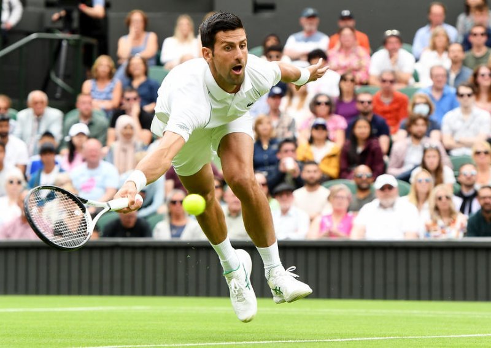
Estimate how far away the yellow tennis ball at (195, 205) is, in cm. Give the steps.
Edge pixels: (182, 205), (205, 205)
Physical size ≈ 14.5 cm
Size in the image = 205 − 182 = 23 px
Focal length ≈ 980 px
Depth = focal length × physical size ÷ size in the image = 980 × 14.5 ÷ 23 = 617.8 cm
